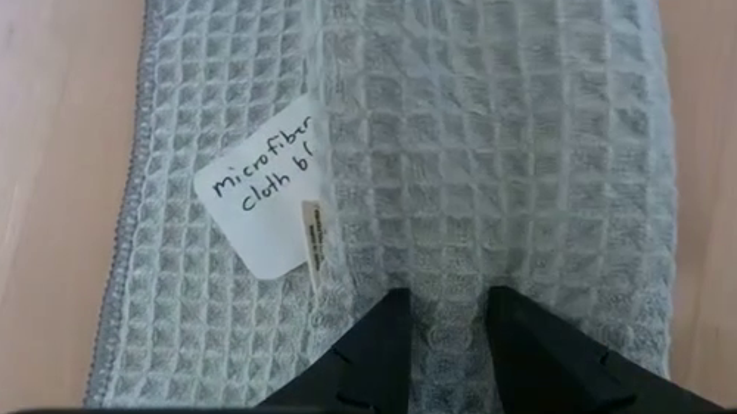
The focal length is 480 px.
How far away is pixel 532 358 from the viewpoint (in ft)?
0.24

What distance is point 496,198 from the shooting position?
3.87 inches

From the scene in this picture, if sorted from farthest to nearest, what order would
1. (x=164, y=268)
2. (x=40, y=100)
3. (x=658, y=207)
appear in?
(x=40, y=100), (x=164, y=268), (x=658, y=207)

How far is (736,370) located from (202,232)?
0.415 ft

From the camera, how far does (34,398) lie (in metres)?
0.13

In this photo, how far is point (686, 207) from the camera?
10.2 cm

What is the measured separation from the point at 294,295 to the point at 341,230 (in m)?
0.02

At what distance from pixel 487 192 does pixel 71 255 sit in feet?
0.38

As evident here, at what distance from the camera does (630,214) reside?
93 millimetres

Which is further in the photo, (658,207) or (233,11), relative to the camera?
(233,11)

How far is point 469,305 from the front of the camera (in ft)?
0.32

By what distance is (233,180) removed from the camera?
0.12m

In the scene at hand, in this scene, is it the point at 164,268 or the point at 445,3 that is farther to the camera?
the point at 164,268

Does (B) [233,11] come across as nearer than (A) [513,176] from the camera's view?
No

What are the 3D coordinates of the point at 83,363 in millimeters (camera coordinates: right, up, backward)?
(-77, -42, -131)

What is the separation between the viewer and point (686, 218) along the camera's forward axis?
0.10m

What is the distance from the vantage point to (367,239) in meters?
0.10

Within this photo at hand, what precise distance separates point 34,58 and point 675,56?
179 millimetres

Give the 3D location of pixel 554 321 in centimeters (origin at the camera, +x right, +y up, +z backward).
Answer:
(3.3, -2.0, -8.0)

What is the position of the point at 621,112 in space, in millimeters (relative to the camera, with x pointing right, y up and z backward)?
(52, 19, -95)

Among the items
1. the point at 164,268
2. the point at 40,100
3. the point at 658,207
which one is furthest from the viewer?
the point at 40,100

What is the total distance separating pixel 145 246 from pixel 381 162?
6.9 cm

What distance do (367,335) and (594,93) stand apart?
0.07 metres
